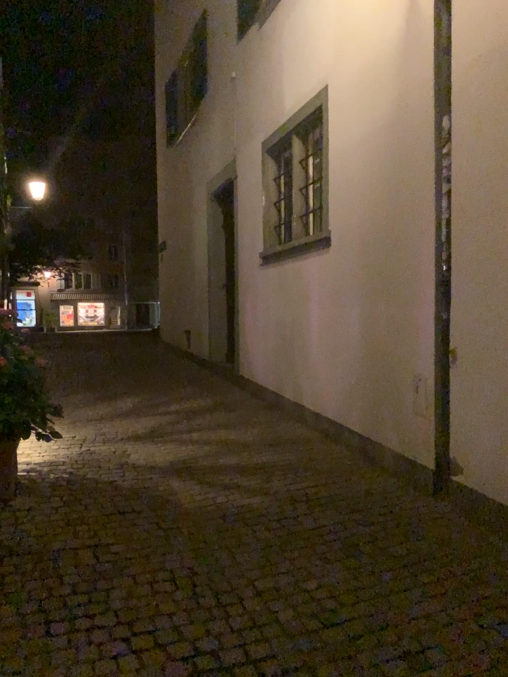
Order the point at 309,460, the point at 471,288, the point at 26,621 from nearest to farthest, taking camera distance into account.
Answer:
the point at 26,621 < the point at 471,288 < the point at 309,460

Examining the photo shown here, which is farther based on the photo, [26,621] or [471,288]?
[471,288]

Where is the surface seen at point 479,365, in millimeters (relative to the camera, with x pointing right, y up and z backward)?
(1333, -200, -3330)

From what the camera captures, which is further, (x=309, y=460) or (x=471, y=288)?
(x=309, y=460)

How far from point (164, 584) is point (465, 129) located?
3.00 meters

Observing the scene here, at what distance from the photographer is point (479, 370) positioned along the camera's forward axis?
10.9ft

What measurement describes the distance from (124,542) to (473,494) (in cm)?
206

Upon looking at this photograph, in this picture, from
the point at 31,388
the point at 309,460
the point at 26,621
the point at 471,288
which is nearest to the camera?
the point at 26,621

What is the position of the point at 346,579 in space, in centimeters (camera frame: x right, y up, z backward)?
(46, -121, -276)

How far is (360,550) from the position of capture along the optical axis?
304 centimetres

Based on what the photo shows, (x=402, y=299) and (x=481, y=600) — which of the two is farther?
(x=402, y=299)

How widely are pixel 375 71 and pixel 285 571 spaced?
3603 mm

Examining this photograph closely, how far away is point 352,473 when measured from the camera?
420cm

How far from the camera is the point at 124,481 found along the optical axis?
13.5ft

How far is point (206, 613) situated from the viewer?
2.50 metres

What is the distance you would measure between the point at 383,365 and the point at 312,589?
2.05 meters

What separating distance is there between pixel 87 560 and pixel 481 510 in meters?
2.23

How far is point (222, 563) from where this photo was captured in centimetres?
294

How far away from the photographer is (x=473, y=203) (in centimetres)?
332

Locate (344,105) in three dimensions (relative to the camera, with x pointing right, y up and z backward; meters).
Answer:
(0.78, 1.93, -4.84)

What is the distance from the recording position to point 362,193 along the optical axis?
456 cm

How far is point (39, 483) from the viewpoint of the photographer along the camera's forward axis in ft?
13.0

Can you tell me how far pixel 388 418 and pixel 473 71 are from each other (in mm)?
2398
